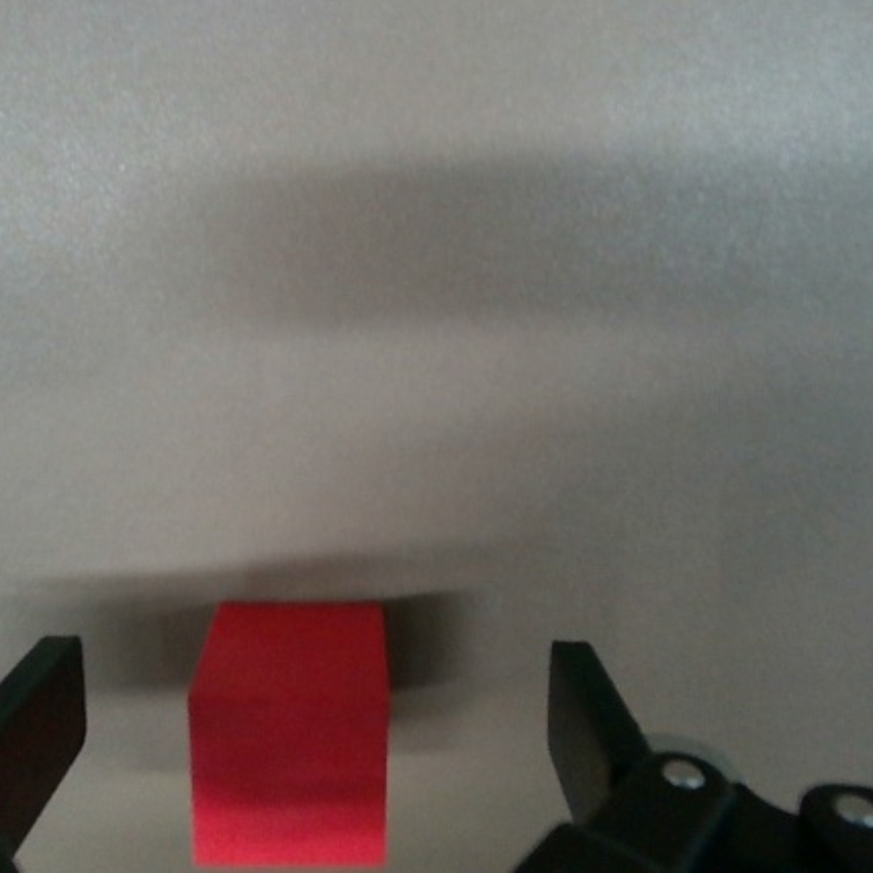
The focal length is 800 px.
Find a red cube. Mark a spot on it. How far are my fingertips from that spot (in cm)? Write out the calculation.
Where the fingertips would meet: at (318, 690), depth ≈ 16.4 cm
Red cube: at (291, 683), depth ≈ 14.1 cm
Forward = object depth - fingertip depth = 14.1 - 16.4 = -2.3 cm
Right of the fingertips ≈ -0.3 cm
Down from the fingertips ≈ -1.0 cm
Total distance = √(forward² + right² + down²) = √((-2.3)² + (-0.3)² + (-1.0)²) = 2.5 cm
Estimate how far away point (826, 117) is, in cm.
15.1
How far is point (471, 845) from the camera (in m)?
0.181
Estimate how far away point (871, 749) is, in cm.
18.0
